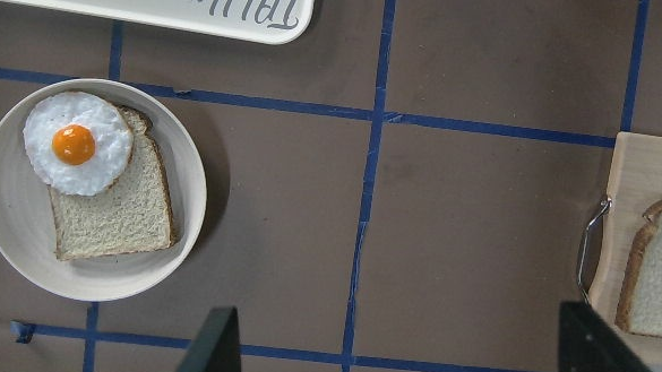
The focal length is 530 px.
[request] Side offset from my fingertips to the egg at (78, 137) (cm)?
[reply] left by 25 cm
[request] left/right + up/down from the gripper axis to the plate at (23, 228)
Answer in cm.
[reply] left by 31 cm, down by 7 cm
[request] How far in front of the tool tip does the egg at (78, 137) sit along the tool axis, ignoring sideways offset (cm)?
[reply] 29 cm
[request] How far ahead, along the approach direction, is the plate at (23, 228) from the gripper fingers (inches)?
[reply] 12 in
